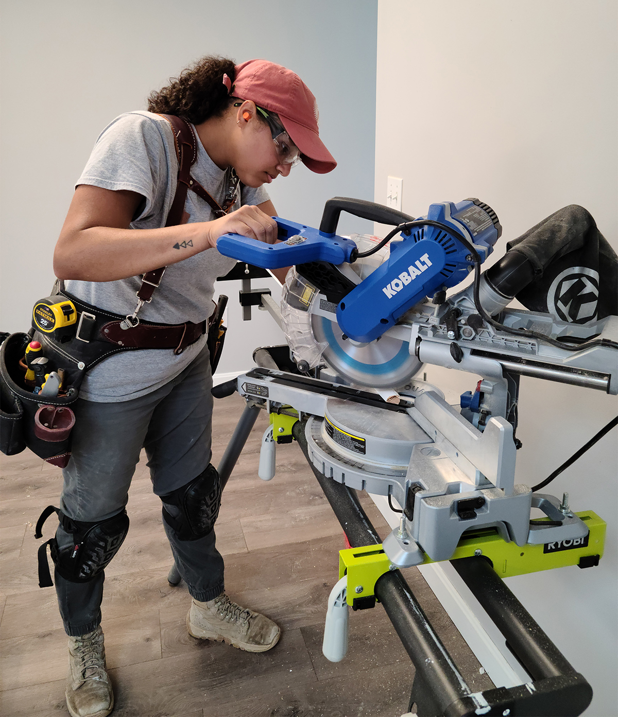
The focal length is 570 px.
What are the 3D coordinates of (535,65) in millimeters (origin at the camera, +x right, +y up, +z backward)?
(468, 606, -1182)

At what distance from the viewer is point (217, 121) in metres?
1.14

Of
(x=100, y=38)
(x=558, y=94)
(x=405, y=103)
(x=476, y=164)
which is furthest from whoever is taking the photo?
(x=100, y=38)

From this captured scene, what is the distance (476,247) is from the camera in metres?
0.87

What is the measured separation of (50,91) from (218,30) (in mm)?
902

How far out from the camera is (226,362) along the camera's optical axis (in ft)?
11.5

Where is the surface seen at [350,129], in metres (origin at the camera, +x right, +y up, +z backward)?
(0.24, 1.32, -3.30)

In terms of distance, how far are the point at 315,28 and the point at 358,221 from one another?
104cm

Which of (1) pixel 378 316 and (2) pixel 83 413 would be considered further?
(2) pixel 83 413

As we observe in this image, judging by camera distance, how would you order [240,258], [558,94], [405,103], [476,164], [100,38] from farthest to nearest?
[100,38] → [405,103] → [476,164] → [558,94] → [240,258]

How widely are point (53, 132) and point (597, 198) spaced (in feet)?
8.90

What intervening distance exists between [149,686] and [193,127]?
54.5 inches

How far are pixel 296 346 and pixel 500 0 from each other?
2.90ft

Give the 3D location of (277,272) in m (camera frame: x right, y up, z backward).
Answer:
(-0.08, 0.22, -1.45)

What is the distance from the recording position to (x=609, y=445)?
108cm

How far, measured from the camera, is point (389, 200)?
1932mm

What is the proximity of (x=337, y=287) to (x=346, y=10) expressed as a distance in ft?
8.99

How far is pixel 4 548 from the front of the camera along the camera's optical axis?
2029 millimetres

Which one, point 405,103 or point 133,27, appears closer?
point 405,103

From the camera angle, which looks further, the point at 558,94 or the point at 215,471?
the point at 215,471

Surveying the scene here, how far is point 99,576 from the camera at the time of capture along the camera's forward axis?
140 centimetres

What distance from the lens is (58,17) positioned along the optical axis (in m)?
2.74

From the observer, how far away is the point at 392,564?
79cm
